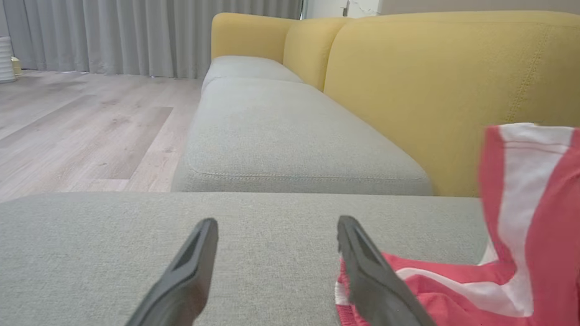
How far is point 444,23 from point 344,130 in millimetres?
366

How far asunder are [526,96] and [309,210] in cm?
48.1

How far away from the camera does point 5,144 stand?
1.381 m

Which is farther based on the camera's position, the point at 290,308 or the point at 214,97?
the point at 214,97

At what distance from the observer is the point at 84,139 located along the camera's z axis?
1543 mm

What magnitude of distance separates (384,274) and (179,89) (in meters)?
3.193

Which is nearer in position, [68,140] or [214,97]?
[214,97]

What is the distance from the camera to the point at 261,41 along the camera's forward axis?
107.88 inches

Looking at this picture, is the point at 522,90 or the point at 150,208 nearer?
the point at 150,208

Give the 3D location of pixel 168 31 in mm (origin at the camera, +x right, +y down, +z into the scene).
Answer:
(-1322, -1418, 3396)

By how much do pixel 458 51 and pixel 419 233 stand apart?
1.779 feet

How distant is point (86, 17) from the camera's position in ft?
10.490

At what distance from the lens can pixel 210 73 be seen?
185.0 cm

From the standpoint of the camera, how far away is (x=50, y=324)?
20.1 centimetres

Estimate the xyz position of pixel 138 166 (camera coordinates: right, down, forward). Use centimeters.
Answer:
(-67.1, 1.3, 132.5)

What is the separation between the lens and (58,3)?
310.9 centimetres

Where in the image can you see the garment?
[531,274]

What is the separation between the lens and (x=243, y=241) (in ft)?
1.038
